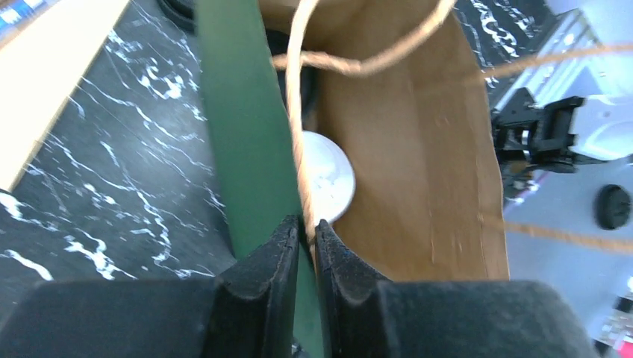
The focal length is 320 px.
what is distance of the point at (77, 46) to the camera roughly 31.5 centimeters
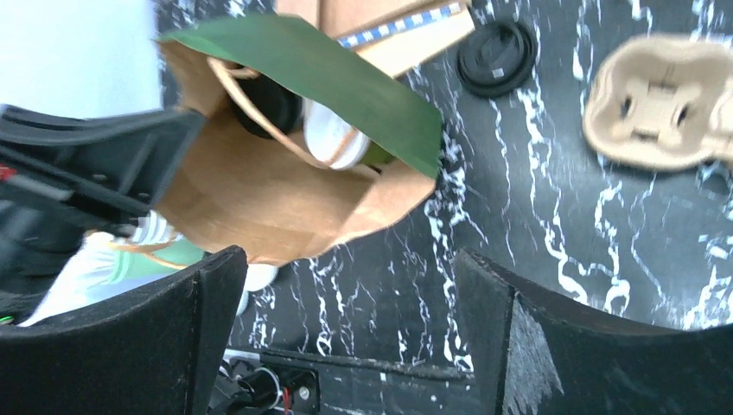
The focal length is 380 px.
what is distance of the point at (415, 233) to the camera roughly 49.8 centimeters
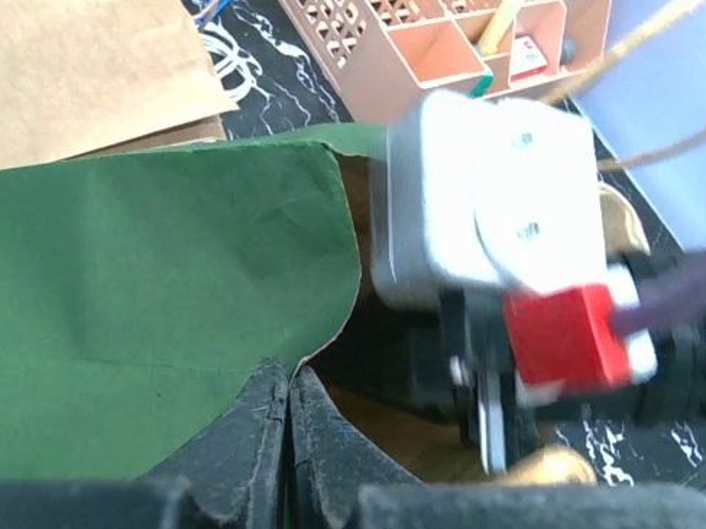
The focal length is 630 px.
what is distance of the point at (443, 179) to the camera roughly 12.6 centimeters
